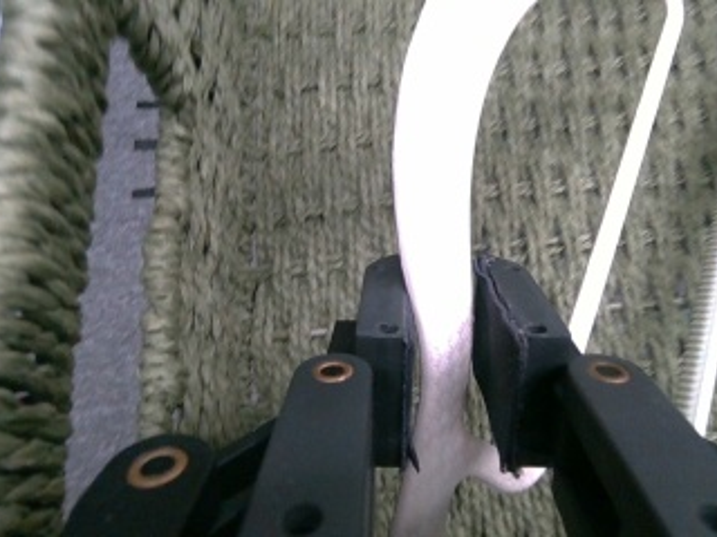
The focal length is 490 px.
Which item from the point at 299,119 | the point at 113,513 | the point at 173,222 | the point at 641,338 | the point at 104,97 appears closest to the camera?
the point at 113,513

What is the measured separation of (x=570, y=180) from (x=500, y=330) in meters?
0.12

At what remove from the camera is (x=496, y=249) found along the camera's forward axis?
0.567 feet

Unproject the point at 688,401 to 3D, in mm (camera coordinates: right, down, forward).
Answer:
(111, 45, 154)

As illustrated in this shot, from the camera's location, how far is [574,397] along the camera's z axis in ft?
0.21

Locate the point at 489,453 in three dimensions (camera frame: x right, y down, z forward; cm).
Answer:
(2.8, 3.9, 10.1)

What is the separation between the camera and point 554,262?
0.562 ft

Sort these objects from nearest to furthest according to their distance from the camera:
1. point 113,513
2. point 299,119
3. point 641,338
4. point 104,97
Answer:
point 113,513 → point 104,97 → point 641,338 → point 299,119

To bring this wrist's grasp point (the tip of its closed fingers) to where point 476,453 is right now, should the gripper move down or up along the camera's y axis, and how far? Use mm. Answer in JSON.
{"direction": "down", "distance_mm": 29}

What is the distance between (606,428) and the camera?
5.7cm

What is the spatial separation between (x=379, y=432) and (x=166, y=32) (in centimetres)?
8.9

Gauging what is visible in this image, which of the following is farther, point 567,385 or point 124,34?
point 124,34

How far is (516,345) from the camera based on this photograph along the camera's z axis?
0.243ft

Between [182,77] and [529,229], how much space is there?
124mm

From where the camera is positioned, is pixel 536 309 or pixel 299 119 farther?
pixel 299 119

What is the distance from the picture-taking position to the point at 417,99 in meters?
0.08

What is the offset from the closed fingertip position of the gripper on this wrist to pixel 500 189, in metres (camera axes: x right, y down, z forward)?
(0.036, -0.037, 0.066)

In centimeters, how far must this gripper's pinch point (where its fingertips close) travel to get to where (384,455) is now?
4.2

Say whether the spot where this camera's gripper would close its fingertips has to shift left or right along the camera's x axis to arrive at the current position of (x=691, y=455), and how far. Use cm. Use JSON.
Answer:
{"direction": "right", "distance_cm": 2.0}

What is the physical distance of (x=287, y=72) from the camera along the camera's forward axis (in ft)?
0.64

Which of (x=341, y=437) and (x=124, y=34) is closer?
(x=341, y=437)

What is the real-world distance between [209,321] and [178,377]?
2.8 centimetres

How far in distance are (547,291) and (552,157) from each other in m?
0.05

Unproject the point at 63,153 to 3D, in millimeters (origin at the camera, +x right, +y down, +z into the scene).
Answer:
(-36, -14, 62)

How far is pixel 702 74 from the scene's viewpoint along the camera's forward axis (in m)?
0.19

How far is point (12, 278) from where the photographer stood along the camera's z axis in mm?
53
